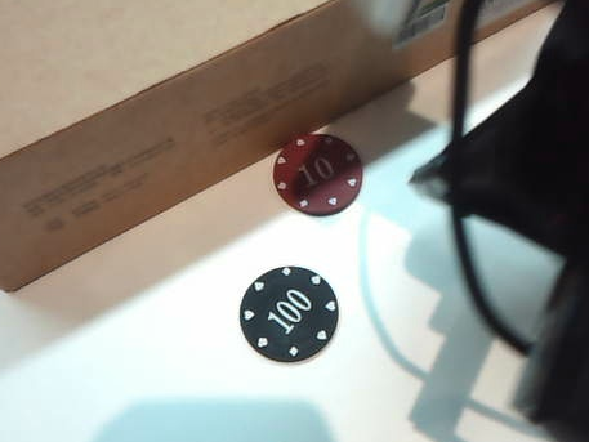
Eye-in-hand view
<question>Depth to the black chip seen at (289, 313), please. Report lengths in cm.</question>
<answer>22.5 centimetres.</answer>
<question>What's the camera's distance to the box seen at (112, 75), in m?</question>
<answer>0.195 metres.</answer>
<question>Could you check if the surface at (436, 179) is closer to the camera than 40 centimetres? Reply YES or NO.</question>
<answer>YES.</answer>
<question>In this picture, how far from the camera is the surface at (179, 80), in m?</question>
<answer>0.196 metres.</answer>
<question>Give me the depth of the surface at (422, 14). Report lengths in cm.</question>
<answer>23.7 centimetres.</answer>
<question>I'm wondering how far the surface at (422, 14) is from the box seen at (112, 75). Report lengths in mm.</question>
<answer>122 millimetres.</answer>
